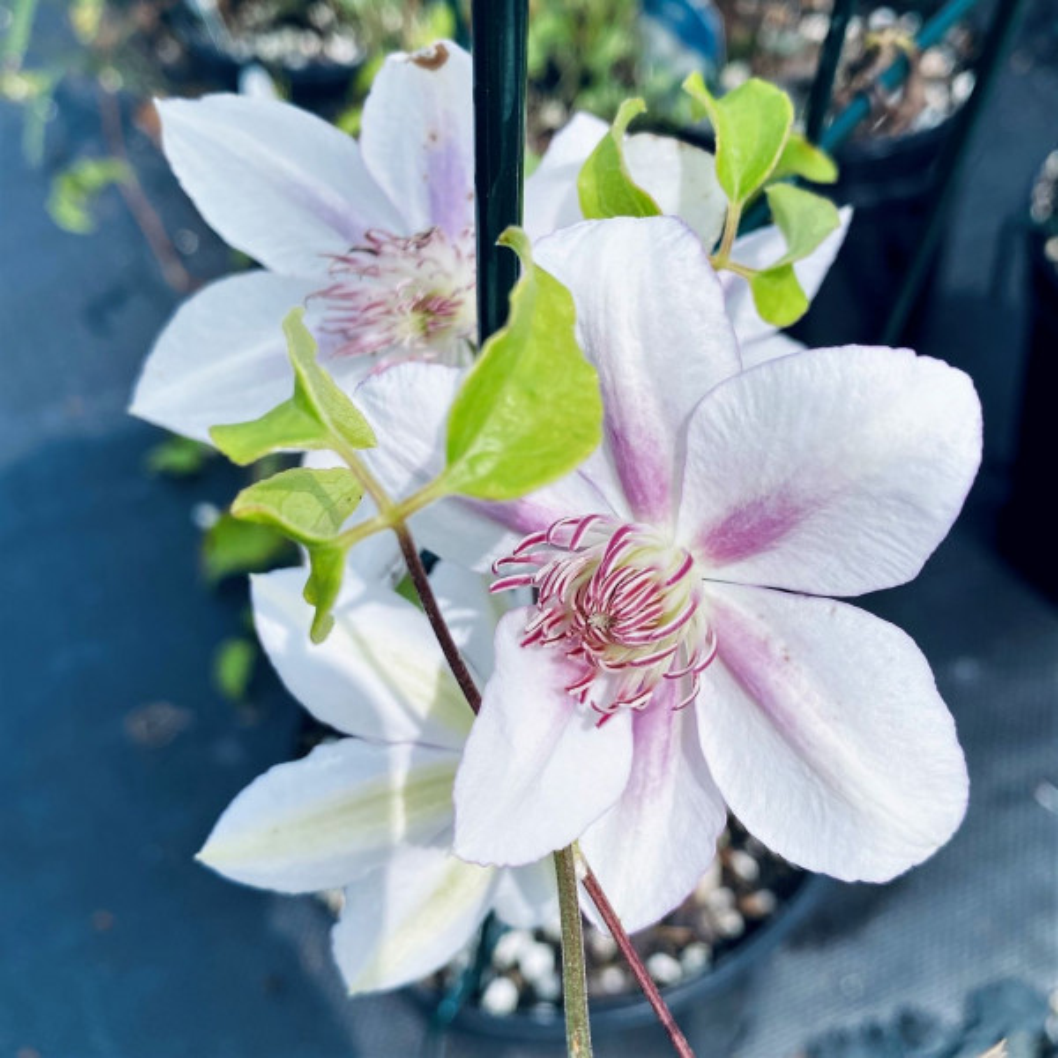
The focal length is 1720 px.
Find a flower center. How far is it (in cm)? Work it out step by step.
Location: (614, 609)
Endpoints: (533, 533), (697, 685)
Size in pixels = √((697 − 533)² + (685 − 533)²) = 224 px
Physical size ≈ 4.2 cm
Distance = focal length × physical size ÷ size in pixels = 1720 × 4.2 ÷ 224 = 32.2 cm
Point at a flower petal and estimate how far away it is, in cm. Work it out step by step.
Location: (644, 341)
Endpoints: (626, 217), (669, 521)
Size in pixels = √((669 − 626)² + (521 − 217)²) = 307 px
Physical size ≈ 5.3 cm
Distance = focal length × physical size ÷ size in pixels = 1720 × 5.3 ÷ 307 = 29.7 cm
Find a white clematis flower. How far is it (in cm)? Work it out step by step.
Location: (702, 589)
Endpoints: (665, 219), (692, 886)
Size in pixels = √((692 − 665)² + (886 − 219)²) = 668 px
Physical size ≈ 11.9 cm
Distance = focal length × physical size ÷ size in pixels = 1720 × 11.9 ÷ 668 = 30.6 cm
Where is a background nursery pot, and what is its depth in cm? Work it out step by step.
Location: (630, 1009)
Endpoints: (436, 1016), (831, 886)
Size in pixels = √((831 − 436)² + (1016 − 886)²) = 416 px
Physical size ≈ 16.3 cm
Distance = focal length × physical size ÷ size in pixels = 1720 × 16.3 ÷ 416 = 67.4 cm
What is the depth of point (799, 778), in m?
0.311
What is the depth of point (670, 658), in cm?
33.3
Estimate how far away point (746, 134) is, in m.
0.351
